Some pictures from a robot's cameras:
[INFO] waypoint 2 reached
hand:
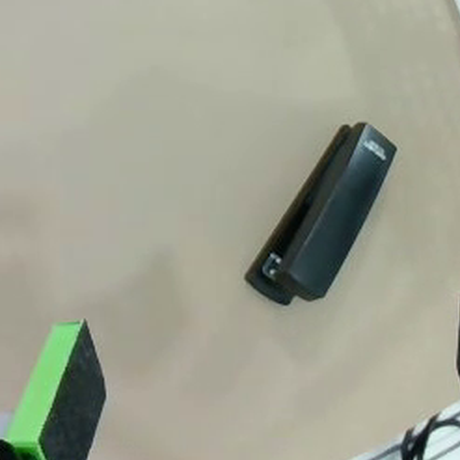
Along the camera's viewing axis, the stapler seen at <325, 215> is 377 millimetres out.
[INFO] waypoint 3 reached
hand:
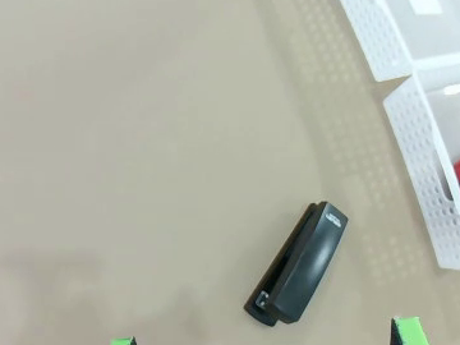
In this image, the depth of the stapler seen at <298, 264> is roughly 377 millimetres.
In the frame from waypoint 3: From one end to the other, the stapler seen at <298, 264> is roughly 120 millimetres.
